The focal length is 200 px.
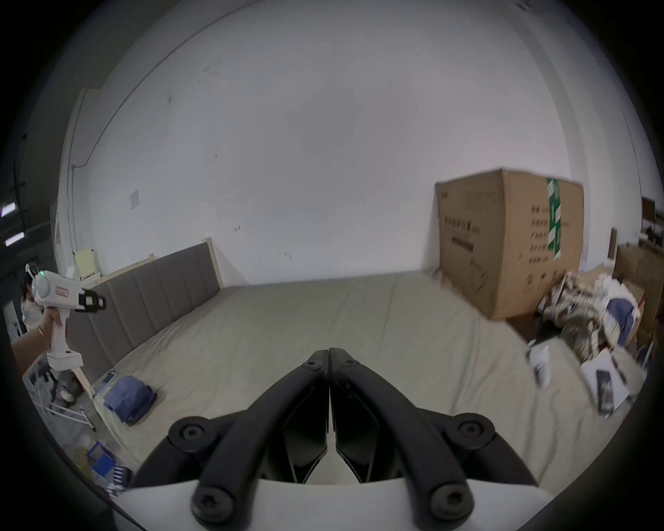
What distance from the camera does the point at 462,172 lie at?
88.6cm

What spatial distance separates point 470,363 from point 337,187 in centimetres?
101.3

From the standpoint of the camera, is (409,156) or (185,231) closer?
(409,156)

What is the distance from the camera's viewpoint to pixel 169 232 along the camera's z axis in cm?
132.5

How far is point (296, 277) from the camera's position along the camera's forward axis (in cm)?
124.7

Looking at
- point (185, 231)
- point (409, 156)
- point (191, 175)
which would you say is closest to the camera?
point (409, 156)

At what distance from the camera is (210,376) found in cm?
47.0

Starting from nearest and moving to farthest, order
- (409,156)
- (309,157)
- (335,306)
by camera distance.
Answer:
(335,306) → (409,156) → (309,157)

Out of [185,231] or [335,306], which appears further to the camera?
[185,231]

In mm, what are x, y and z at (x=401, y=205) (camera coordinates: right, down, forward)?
(387, -336, 1021)

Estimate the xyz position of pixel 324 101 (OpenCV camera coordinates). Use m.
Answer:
(-0.046, -0.953, 0.881)

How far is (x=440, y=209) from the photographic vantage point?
3.134 feet

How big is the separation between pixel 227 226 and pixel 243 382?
1.084 metres

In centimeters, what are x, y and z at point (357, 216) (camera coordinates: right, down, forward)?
(14.4, -27.9, 107.8)

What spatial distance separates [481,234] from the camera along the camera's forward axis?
1.874ft

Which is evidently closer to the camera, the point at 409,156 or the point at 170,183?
the point at 409,156

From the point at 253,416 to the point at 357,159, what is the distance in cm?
113.7

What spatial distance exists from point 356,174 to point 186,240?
4.574 feet

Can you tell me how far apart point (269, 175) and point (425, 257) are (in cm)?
106.2

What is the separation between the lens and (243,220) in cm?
118.9

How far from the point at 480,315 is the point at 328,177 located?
99.5cm

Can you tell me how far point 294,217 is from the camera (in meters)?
1.135

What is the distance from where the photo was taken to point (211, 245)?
4.172 feet
